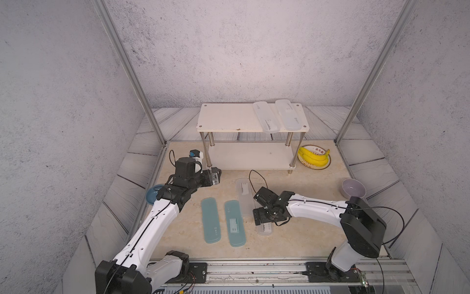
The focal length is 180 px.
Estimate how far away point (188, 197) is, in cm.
58.6
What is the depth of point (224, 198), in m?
0.977
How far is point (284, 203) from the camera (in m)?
0.613
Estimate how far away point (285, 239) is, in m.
0.835
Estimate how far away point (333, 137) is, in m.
1.258
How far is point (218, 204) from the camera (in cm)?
94.8
